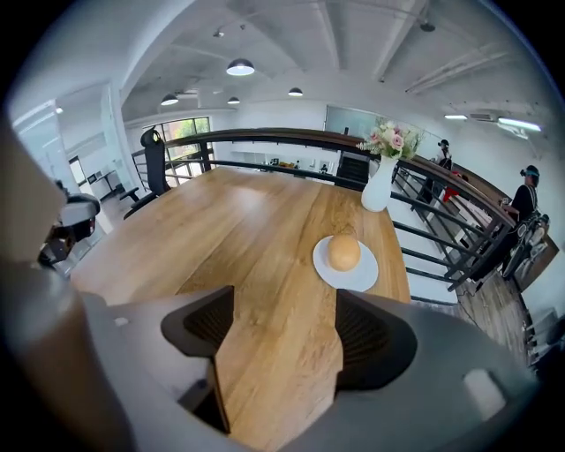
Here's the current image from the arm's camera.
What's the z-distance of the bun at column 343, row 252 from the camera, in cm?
It's about 23.9cm away.
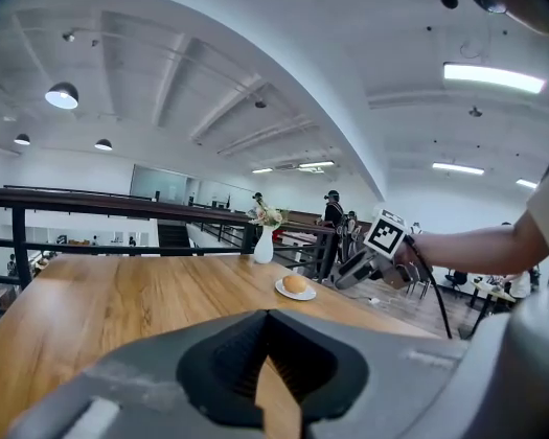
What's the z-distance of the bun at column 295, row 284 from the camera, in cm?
It's about 50.3cm away.
